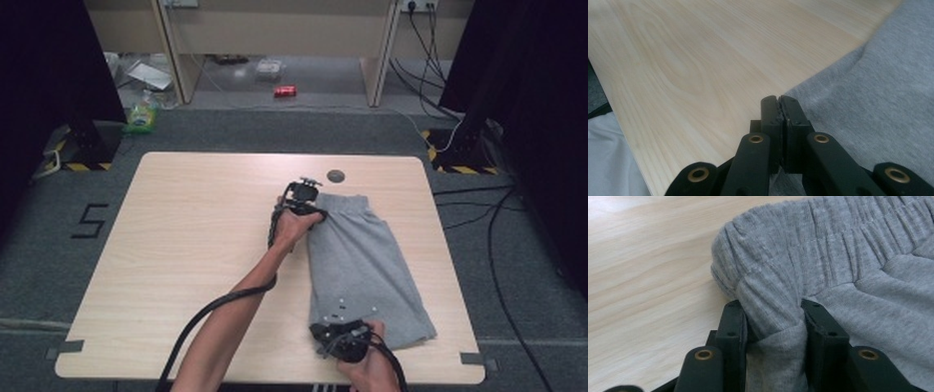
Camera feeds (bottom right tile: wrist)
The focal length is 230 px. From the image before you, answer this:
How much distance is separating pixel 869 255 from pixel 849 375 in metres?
0.105

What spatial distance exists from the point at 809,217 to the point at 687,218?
3.06 inches

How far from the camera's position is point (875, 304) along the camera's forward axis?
120mm

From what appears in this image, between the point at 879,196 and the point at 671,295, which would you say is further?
the point at 879,196

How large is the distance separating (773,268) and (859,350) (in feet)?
0.147

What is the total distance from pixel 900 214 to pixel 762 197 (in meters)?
0.102

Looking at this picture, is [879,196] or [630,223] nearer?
[630,223]

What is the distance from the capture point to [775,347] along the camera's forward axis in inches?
3.33

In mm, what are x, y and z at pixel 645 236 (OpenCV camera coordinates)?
(-69, -34, 134)

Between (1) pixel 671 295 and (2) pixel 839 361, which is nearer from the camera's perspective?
(2) pixel 839 361

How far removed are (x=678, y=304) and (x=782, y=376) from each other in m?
0.069

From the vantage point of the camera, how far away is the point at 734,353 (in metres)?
0.072

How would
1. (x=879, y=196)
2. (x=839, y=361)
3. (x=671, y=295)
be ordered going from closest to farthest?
(x=839, y=361)
(x=671, y=295)
(x=879, y=196)

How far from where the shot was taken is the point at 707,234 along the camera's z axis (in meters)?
0.144

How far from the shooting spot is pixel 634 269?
12.4 cm

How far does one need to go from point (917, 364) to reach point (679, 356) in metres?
0.115

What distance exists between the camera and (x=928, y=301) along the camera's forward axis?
0.128 meters

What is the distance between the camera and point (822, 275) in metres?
0.132

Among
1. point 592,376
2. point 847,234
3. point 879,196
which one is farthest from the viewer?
point 879,196

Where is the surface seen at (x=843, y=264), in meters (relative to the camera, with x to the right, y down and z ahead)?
(0.049, -0.018, 0.139)

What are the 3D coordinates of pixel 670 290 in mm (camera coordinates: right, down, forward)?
(-50, -2, 124)

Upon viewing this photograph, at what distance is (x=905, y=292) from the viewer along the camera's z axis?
13.0 centimetres

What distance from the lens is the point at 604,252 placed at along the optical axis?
0.410ft
